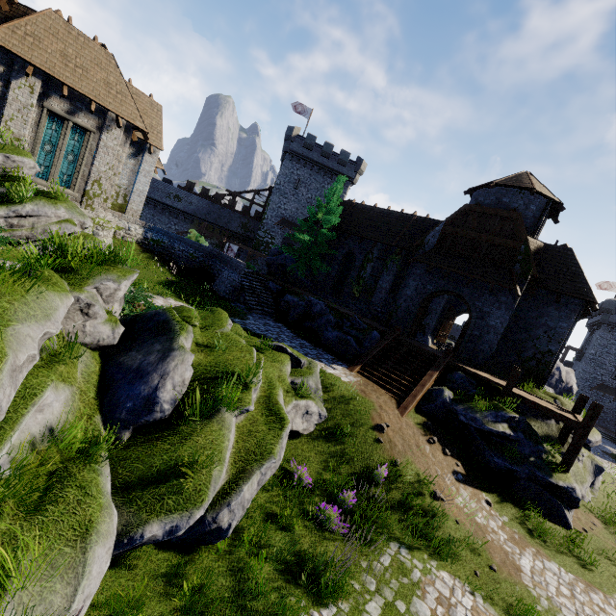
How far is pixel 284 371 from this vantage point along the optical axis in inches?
420

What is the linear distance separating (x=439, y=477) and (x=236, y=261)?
54.6 feet

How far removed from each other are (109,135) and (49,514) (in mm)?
20152

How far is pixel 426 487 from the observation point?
1024 centimetres

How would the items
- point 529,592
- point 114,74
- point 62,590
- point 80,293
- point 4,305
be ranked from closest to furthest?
point 62,590, point 4,305, point 80,293, point 529,592, point 114,74

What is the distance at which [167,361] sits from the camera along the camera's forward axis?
263 inches

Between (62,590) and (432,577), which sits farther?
(432,577)

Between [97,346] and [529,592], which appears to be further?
[529,592]

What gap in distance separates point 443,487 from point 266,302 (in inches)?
554

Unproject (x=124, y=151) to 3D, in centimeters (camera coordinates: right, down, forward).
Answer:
(-1111, -947, 1866)

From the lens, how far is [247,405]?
7504 millimetres

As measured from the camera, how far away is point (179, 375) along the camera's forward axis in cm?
668

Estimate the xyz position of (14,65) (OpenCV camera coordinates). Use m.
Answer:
(-13.43, -11.10, 14.12)

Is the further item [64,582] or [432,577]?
[432,577]

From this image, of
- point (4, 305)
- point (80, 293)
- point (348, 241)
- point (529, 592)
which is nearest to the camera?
point (4, 305)

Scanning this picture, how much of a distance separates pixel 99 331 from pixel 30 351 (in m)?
2.49

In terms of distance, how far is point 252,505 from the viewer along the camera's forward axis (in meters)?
7.38

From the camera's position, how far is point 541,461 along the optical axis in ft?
42.8

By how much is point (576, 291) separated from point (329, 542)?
1928cm

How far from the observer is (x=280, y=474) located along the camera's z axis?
28.5 feet

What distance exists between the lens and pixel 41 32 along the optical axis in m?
14.9

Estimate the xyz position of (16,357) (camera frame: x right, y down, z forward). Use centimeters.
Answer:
(-391, 67, 414)

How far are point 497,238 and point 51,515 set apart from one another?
20984 mm
